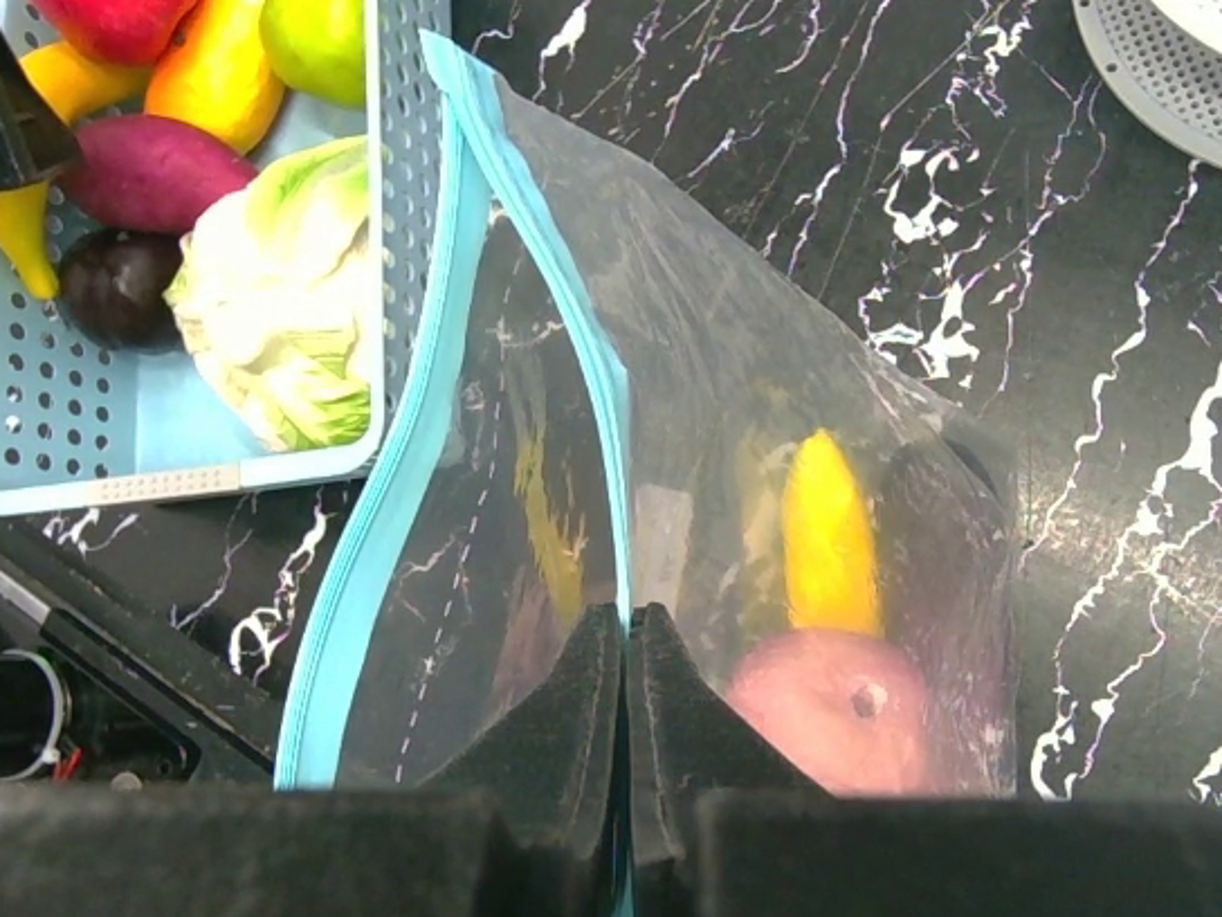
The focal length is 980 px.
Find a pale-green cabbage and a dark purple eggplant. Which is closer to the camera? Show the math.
Pale-green cabbage: at (275, 286), depth ≈ 39.1 cm
Dark purple eggplant: at (115, 264), depth ≈ 45.0 cm
Depths: 39.1 < 45.0
Closer: pale-green cabbage
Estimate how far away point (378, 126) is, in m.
0.382
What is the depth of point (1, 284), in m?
0.443
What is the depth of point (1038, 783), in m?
0.353
